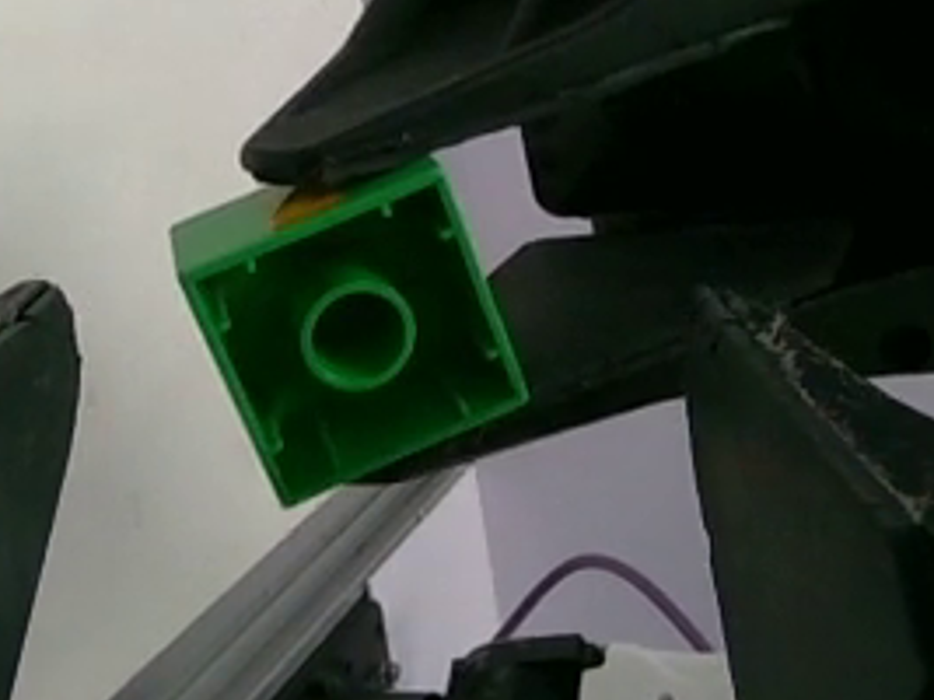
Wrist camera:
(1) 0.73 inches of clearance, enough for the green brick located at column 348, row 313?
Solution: no
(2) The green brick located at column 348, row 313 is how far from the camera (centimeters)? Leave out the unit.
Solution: 16.1
